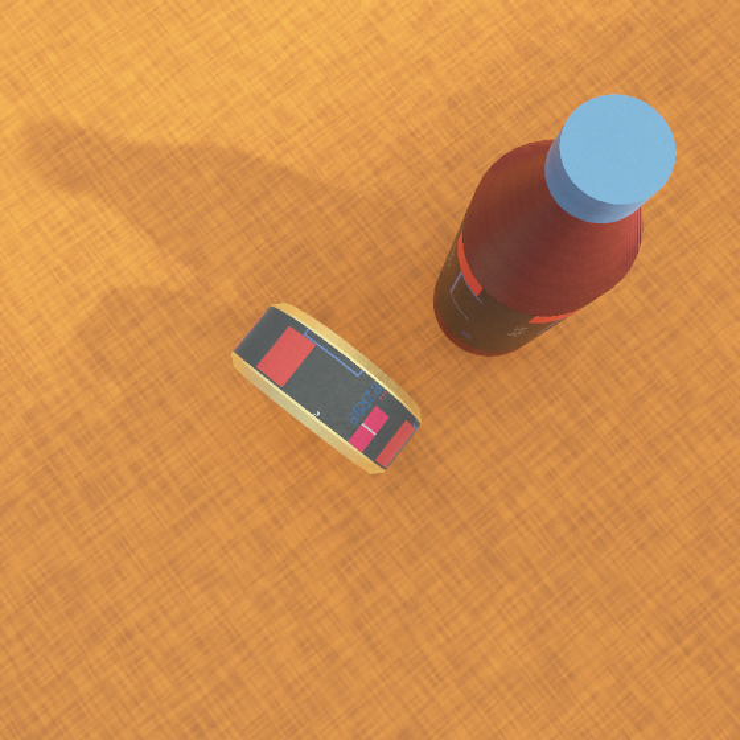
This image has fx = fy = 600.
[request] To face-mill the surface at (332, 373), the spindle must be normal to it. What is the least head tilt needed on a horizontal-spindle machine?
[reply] 87 degrees
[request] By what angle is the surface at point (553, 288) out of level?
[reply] 63 degrees
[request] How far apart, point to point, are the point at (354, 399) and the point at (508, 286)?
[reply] 7.0 cm
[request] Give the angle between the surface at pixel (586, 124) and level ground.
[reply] 0 degrees
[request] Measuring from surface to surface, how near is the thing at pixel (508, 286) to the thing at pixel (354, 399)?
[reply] 4.3 cm
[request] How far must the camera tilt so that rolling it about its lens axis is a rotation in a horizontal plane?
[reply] 7 degrees
